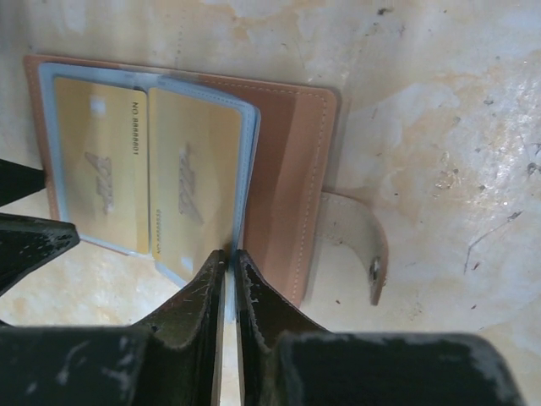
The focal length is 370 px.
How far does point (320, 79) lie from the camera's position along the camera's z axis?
14.2 centimetres

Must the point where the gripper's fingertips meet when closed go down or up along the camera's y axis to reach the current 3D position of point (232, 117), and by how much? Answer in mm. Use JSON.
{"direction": "up", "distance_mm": 55}

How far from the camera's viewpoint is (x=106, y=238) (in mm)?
196

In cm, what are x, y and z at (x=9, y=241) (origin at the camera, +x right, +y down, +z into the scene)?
(-11.4, 1.7, 14.9)

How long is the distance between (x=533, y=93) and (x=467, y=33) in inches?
1.12

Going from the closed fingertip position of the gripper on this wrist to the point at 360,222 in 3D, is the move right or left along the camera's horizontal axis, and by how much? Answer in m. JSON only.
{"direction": "right", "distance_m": 0.054}

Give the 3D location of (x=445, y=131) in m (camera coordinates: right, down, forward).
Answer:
(0.062, -0.025, 0.135)

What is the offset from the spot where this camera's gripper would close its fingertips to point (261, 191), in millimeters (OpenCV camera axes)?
(12, -27, 17)

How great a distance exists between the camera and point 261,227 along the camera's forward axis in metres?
0.172

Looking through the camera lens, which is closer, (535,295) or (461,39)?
(461,39)

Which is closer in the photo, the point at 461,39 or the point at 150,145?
the point at 461,39

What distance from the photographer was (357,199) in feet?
0.505

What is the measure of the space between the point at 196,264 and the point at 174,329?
107 mm

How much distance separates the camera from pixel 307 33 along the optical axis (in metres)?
0.138

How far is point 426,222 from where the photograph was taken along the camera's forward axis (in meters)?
0.148

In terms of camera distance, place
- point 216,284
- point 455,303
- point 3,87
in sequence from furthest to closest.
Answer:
point 3,87 > point 455,303 > point 216,284

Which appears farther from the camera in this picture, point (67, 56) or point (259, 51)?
point (67, 56)

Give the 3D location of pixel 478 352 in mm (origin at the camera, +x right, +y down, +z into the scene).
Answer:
(18, 13, 34)

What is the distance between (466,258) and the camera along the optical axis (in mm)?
148

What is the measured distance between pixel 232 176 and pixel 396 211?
0.067 metres

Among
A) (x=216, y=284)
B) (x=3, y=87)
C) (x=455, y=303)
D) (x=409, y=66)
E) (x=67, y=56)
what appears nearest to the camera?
(x=216, y=284)

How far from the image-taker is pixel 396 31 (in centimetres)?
12.9

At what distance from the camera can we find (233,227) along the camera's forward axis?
15.8 cm

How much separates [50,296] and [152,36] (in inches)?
8.03

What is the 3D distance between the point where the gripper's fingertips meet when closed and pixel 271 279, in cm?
4.0

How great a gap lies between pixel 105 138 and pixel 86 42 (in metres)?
0.047

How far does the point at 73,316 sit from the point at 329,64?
24.2cm
